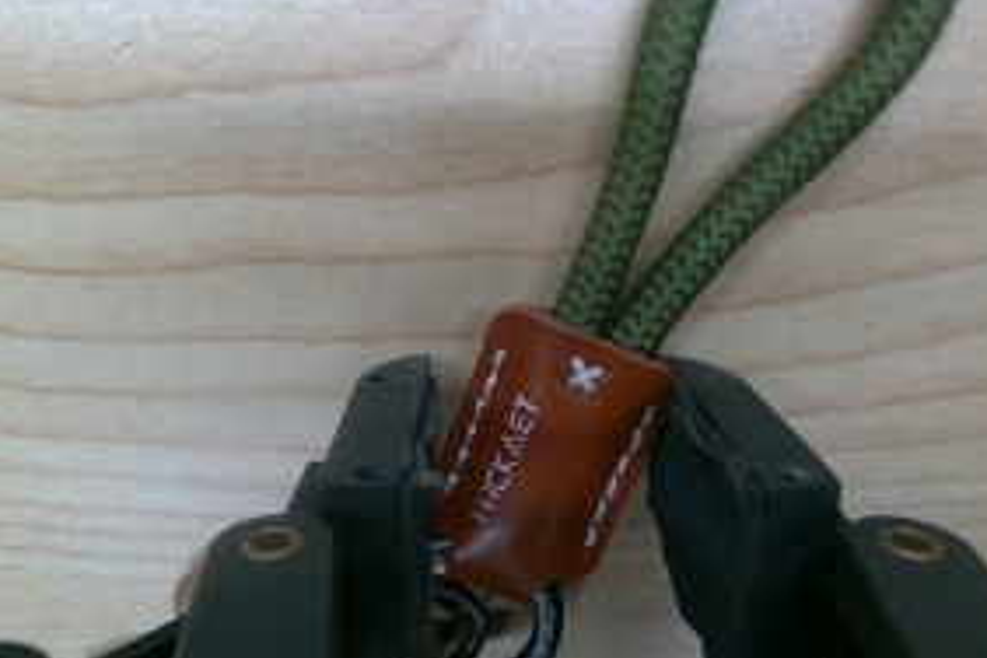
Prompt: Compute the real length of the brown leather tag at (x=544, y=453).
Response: 3.1 centimetres.

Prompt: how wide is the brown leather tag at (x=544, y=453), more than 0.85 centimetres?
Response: Yes.

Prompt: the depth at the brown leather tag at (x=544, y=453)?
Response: 8.2 centimetres.

